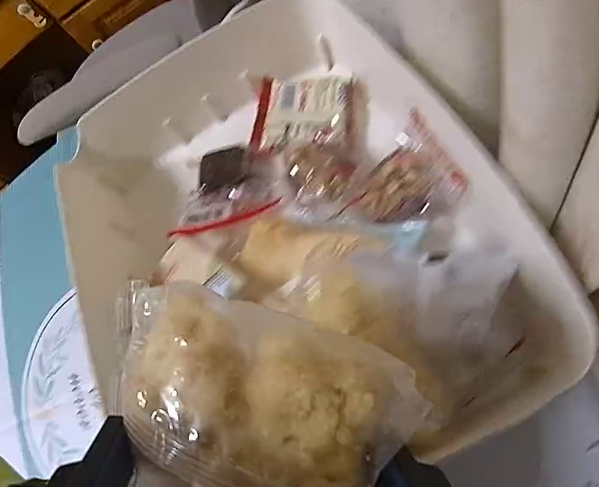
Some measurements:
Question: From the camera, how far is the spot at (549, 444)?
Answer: The camera depth at the spot at (549, 444) is 209 millimetres.

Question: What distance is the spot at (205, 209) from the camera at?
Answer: The camera sees the spot at (205, 209) at a depth of 312 millimetres.

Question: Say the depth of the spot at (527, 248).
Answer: Measured from the camera, the spot at (527, 248) is 195 millimetres away.

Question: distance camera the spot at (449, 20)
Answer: The z-distance from the camera to the spot at (449, 20) is 202 millimetres.

